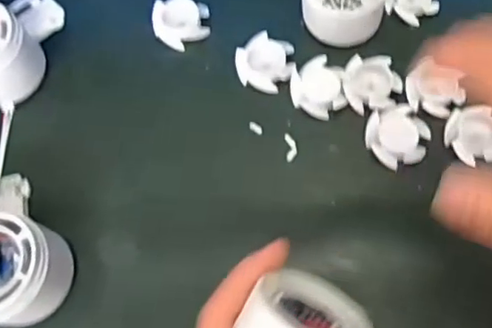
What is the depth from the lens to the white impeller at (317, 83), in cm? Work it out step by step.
Opposite edges: (321, 55), (321, 120)
True size across the view ≈ 4.6 cm
Size in pixels = 120 − 55 = 65 px
Focal length ≈ 570 px
Depth = focal length × true size ÷ size in pixels = 570 × 4.6 ÷ 65 = 40.3 cm
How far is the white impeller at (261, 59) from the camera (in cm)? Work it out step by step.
Opposite edges: (265, 31), (265, 93)
True size across the view ≈ 4.4 cm
Size in pixels = 93 − 31 = 62 px
Depth = focal length × true size ÷ size in pixels = 570 × 4.4 ÷ 62 = 40.5 cm
